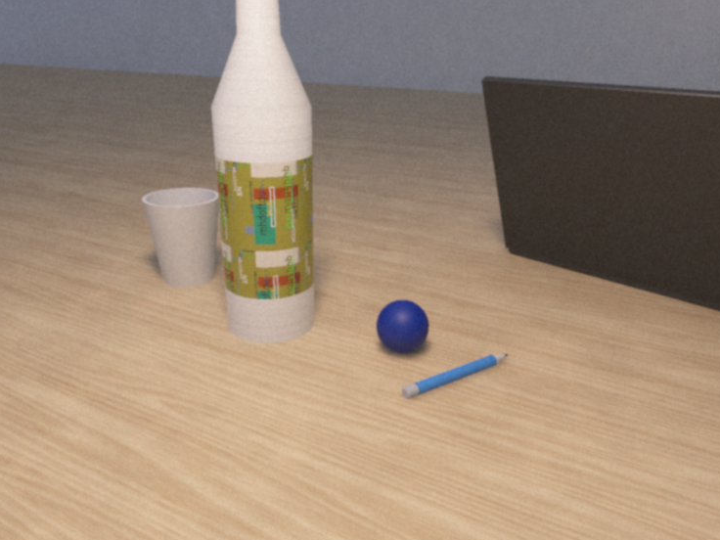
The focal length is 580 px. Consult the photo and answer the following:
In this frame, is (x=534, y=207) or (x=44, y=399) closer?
(x=44, y=399)

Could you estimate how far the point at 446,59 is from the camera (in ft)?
8.930

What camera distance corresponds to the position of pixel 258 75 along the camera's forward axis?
417mm

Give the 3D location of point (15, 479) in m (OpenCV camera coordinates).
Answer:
(-0.197, 0.120, 0.332)

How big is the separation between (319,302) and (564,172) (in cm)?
27.0

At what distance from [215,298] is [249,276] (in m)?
0.115

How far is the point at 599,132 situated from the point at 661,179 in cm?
6.7

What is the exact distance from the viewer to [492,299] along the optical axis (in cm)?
57.4

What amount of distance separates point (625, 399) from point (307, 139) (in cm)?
30.2

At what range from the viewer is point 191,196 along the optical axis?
2.010 feet

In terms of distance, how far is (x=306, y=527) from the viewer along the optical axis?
0.303 metres

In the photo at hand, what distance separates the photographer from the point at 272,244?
0.454 metres

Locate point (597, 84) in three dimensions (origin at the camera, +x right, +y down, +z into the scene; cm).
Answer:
(20.0, -15.7, 49.6)

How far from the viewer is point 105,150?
126.0 centimetres

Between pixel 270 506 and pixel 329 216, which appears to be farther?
pixel 329 216

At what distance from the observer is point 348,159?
1.206 metres

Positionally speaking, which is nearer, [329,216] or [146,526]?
[146,526]

